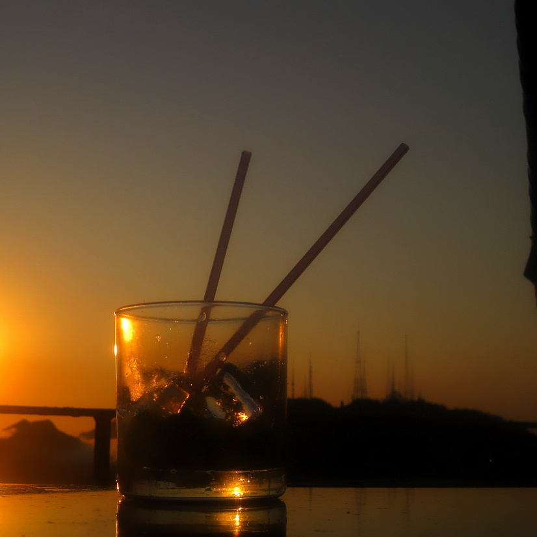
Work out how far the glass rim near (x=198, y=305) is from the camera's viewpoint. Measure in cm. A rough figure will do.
Roughly 39 cm.
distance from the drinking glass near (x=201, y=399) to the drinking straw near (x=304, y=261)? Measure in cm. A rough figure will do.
Roughly 9 cm.
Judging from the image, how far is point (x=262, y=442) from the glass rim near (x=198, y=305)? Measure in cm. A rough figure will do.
Roughly 7 cm.
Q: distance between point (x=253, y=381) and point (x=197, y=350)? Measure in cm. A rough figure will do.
Roughly 3 cm.
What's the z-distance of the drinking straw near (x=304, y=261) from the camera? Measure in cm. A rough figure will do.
Roughly 40 cm.
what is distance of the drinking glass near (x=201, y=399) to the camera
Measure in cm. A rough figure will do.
Roughly 38 cm.
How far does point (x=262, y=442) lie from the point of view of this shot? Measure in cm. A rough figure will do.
Roughly 37 cm.
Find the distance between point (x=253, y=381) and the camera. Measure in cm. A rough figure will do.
Roughly 39 cm.
